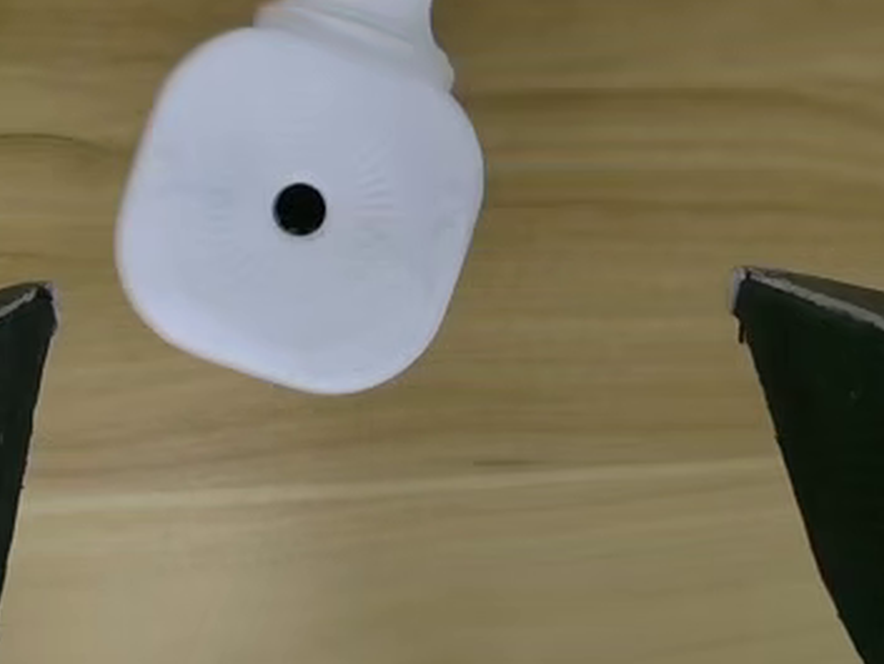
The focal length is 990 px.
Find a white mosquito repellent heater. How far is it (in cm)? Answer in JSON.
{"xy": [304, 189], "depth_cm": 15.4}
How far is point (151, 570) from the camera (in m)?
0.207
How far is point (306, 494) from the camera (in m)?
0.207
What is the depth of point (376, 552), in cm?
20.8
